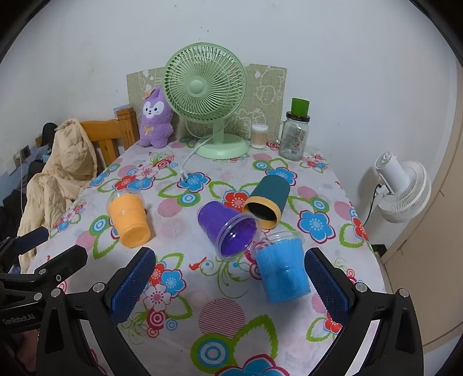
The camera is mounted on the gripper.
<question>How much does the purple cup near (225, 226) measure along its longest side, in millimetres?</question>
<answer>90</answer>
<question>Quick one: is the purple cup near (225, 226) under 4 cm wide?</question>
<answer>no</answer>
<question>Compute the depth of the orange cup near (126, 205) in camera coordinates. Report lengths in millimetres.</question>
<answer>255</answer>
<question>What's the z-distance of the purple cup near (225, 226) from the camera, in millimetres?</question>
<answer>221</answer>
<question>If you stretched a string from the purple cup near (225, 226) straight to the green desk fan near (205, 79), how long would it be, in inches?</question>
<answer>12.9</answer>
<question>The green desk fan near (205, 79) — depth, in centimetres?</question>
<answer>33.3</answer>
